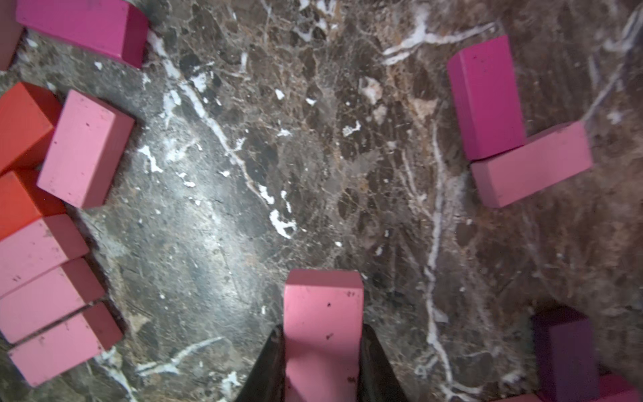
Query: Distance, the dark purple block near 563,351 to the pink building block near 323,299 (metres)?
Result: That's roughly 0.194 metres.
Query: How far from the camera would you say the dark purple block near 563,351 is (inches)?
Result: Roughly 6.1 inches from the viewpoint.
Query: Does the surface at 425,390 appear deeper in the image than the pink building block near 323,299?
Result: Yes
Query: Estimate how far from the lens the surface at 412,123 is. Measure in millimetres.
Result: Approximately 149 millimetres.
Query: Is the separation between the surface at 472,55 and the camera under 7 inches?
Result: Yes
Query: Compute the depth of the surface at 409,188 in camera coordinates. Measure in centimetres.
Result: It's 15.4 centimetres away.
